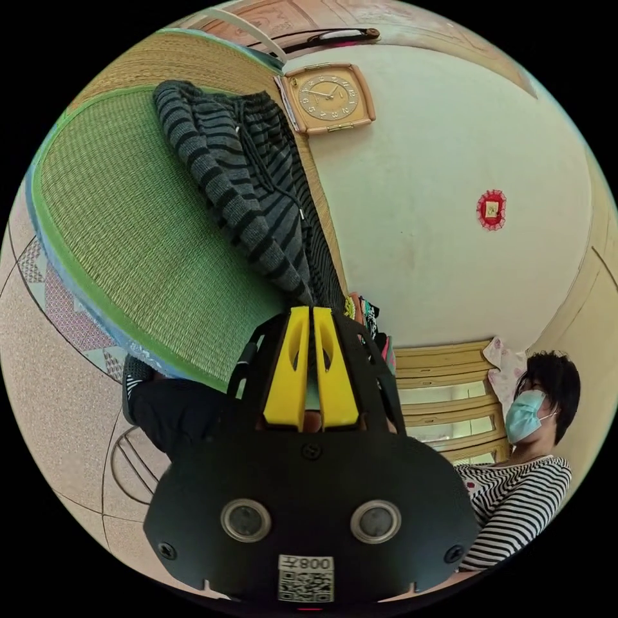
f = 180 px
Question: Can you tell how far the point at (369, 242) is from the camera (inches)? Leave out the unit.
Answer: 43.9

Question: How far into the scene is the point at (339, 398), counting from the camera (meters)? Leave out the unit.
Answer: 0.068

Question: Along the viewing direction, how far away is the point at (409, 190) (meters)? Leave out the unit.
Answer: 0.781

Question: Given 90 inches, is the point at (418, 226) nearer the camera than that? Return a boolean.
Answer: true

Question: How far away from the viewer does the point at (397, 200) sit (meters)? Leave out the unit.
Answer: 0.853

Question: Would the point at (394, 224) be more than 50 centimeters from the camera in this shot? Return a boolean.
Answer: true

